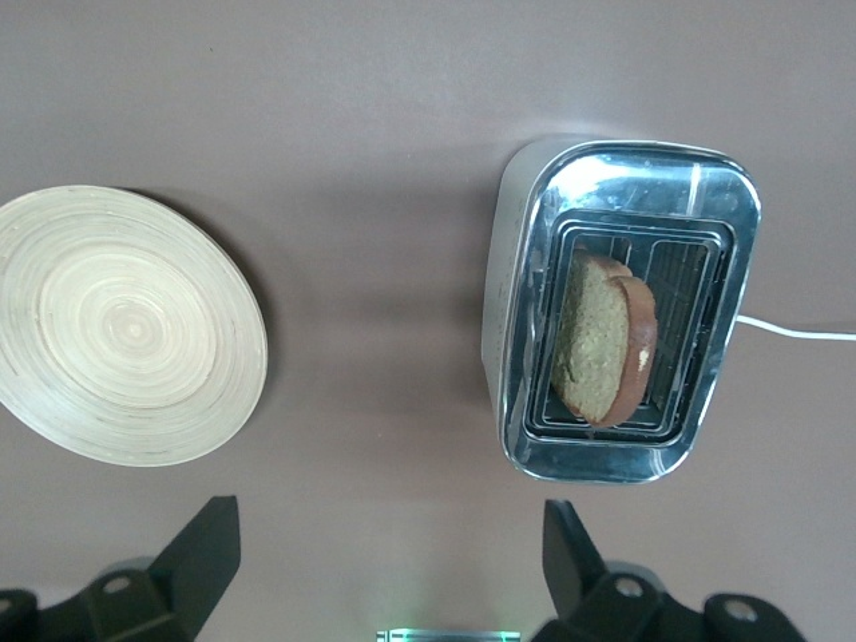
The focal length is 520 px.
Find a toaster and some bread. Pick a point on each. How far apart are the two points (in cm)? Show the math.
Toaster: at (673, 210), depth ~ 32.4 cm
Bread: at (607, 327), depth ~ 32.4 cm
Offset in the image plane ~ 8.4 cm
Depth offset = 32.4 - 32.4 = 0.0 cm
Total distance = sqrt(offset in the image plane**2 + depth offset**2) = sqrt(8.4**2 + 0.0**2) = 8.4 cm
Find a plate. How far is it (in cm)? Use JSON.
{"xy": [135, 344], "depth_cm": 55.3}
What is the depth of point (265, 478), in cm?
61.8
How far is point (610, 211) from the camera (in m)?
0.325
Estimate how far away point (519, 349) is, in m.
0.361
